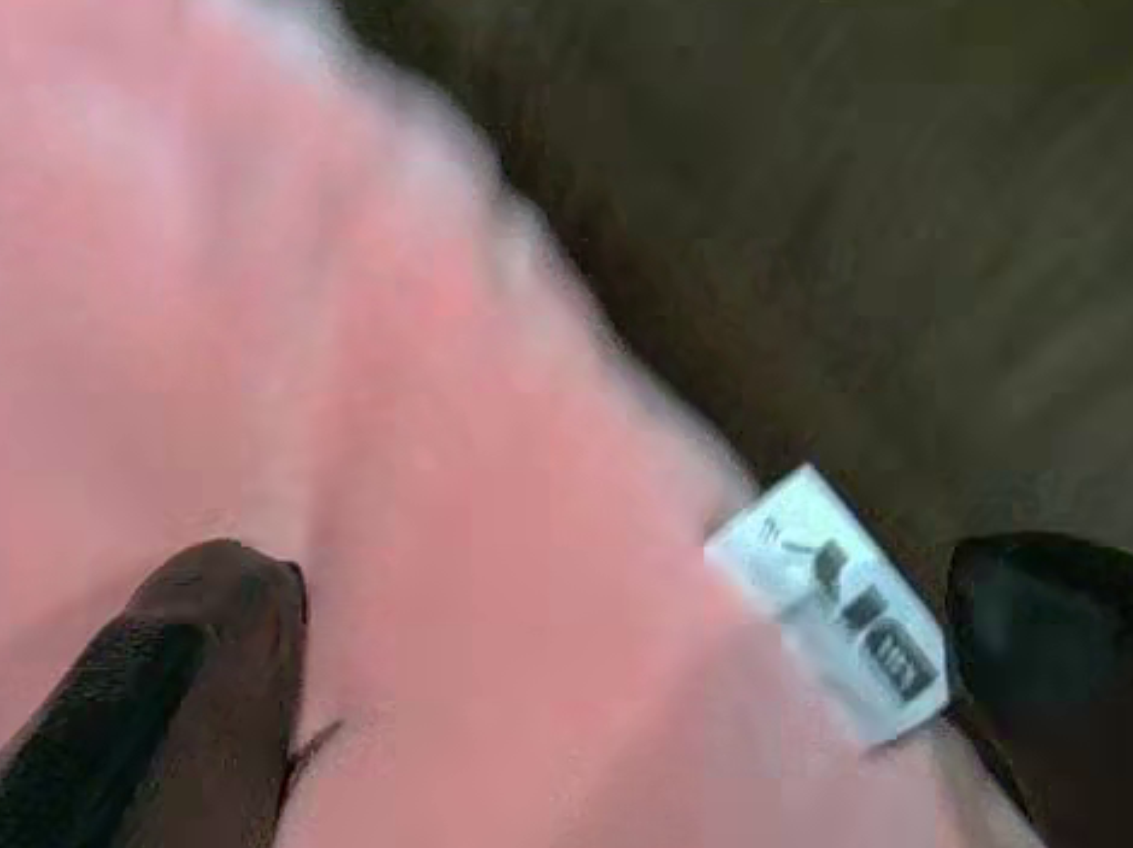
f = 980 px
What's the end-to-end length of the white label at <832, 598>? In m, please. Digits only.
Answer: 0.030
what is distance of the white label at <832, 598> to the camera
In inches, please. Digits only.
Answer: 4.3
